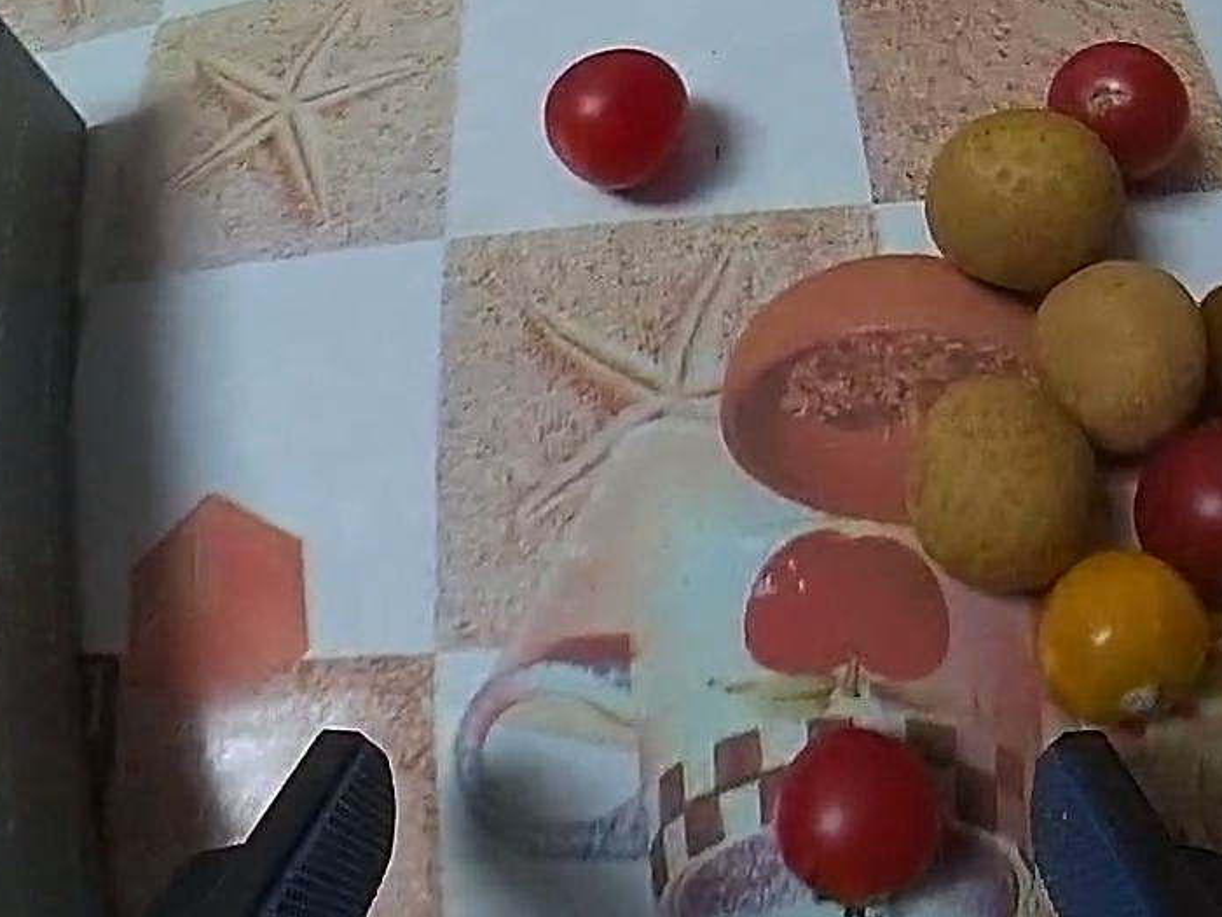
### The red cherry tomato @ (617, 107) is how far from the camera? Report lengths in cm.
14.8 cm.

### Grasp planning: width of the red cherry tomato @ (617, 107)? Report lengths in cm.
2.0 cm.

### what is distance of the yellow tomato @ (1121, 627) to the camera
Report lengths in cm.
11.8 cm.

